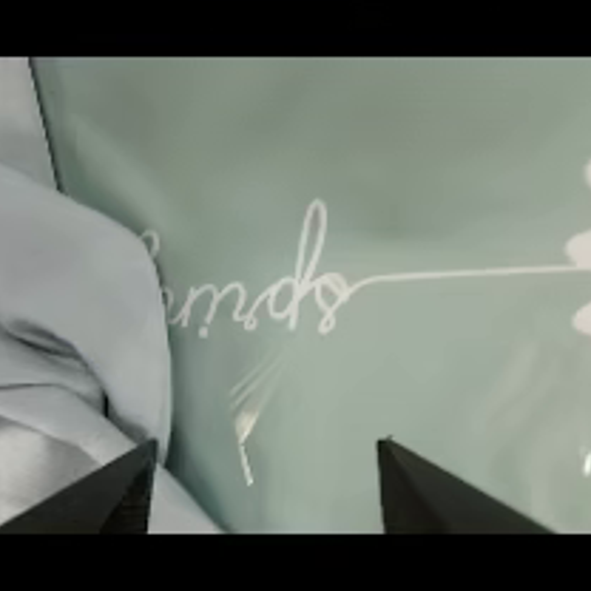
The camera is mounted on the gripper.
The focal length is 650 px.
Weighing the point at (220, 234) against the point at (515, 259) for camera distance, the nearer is the point at (515, 259).
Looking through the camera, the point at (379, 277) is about 22.2 centimetres away.
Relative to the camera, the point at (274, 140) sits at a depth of 22.0 centimetres.
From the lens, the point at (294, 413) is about 25.3 centimetres away.
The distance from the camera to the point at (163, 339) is 25.8 centimetres.
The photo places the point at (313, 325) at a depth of 23.7 centimetres.
